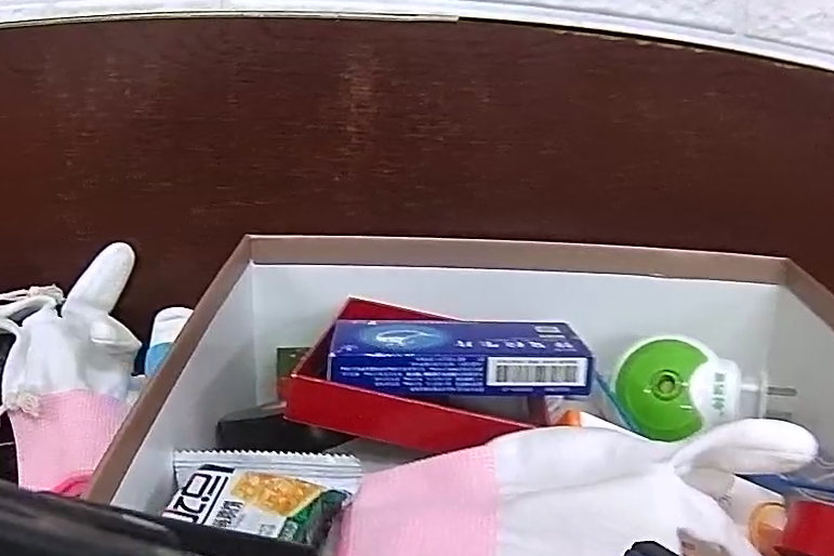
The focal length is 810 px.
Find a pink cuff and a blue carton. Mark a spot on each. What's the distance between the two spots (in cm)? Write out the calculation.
Pink cuff: at (64, 431), depth: about 36.5 cm
Blue carton: at (400, 358), depth: about 32.7 cm
Offset across the image: about 16.0 cm
Depth offset = 36.5 - 32.7 = 3.8 cm
Total distance = sqrt(offset across the image^2 + depth offset^2) = sqrt(16.0^2 + 3.8^2) = 16.4 cm
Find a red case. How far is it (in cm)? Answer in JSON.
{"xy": [316, 401], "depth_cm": 30.6}
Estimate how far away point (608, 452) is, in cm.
27.0
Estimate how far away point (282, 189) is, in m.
0.42
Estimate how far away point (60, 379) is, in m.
0.38
